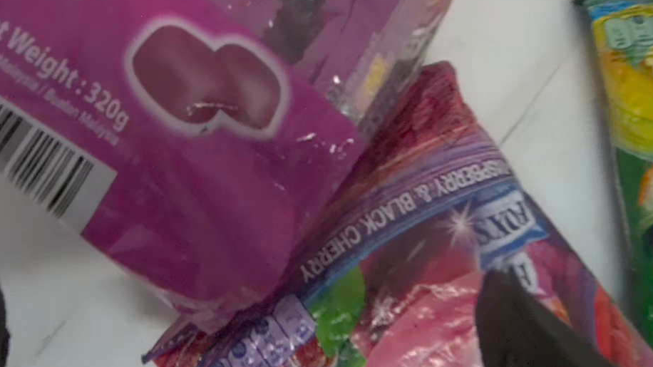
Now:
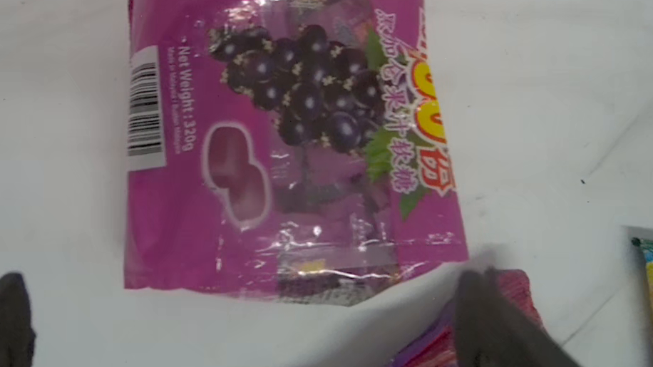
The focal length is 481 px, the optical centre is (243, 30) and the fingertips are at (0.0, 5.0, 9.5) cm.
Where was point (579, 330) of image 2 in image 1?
[520, 120]
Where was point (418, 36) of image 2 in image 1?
out of view
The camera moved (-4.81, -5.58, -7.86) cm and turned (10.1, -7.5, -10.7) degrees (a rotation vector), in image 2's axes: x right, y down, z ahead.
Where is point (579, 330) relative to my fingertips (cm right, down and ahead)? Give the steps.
Same point in image 1: (520, 120)
Lens distortion: small, but non-square pixels can throw off triangulation
Depth: about 24.5 cm
Right of the camera: about 17.2 cm
Down from the camera: about 14.4 cm
From the fingertips = (right, down, depth) - fingertips = (17.2, 14.4, 24.5) - (0.0, 5.0, 9.5) = (17.2, 9.4, 15.0) cm
Between the fingers? no
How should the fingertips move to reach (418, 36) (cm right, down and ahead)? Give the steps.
Same point in image 1: out of view, so can't triangulate
Depth: about 21.4 cm
Right of the camera = (x - centre x) * depth / focal length = (418 - 243) * 21.4 / 481 = 7.8 cm
Down from the camera = (y - centre y) * depth / focal length = (36 - 30) * 21.4 / 481 = 0.3 cm
From the fingertips = (right, down, depth) - fingertips = (7.8, 0.3, 21.4) - (0.0, 5.0, 9.5) = (7.8, -4.7, 11.9) cm
Between the fingers? no
